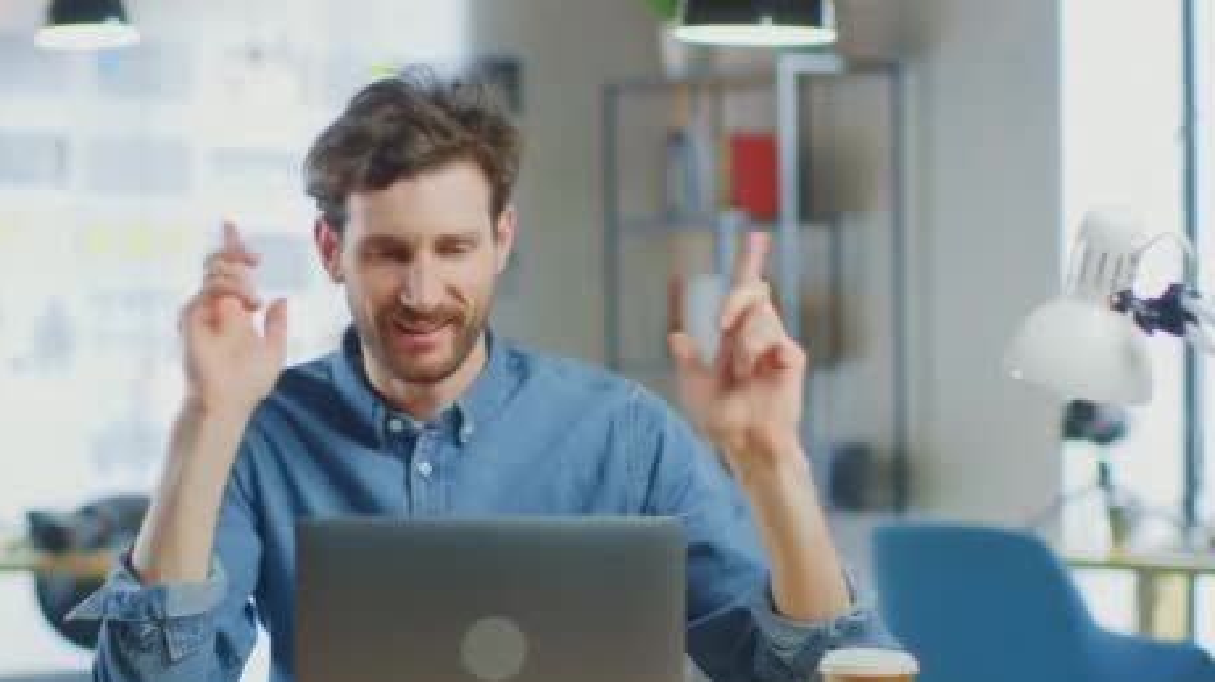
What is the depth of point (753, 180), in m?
7.88
